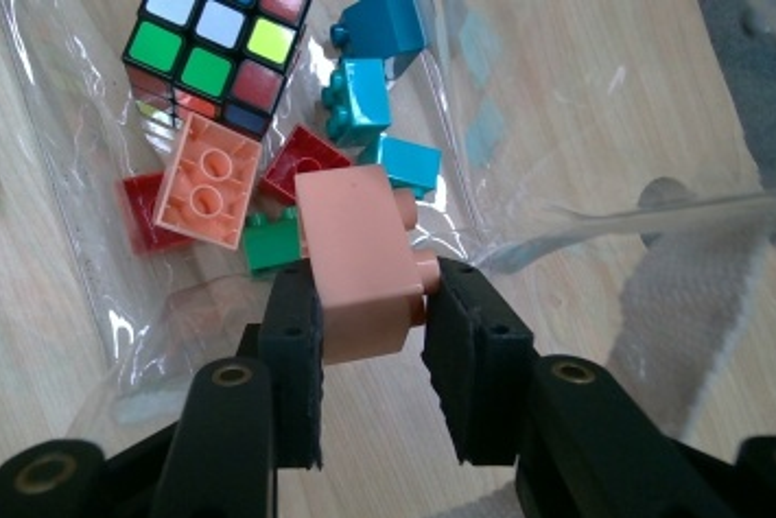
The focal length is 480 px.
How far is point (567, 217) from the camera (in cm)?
27.6
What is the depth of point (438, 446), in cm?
24.7
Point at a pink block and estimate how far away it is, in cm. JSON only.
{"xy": [361, 263], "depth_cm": 9.4}
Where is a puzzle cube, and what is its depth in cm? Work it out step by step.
Location: (213, 55)
Edges: (132, 34), (290, 70)
Span in the image = sqrt((290 - 132)**2 + (70 - 34)**2) = 162 px
True span ~ 5.6 cm
Depth = focal length * true span / span in the image = 480 * 5.6 / 162 = 16.6 cm
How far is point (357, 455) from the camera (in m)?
0.24
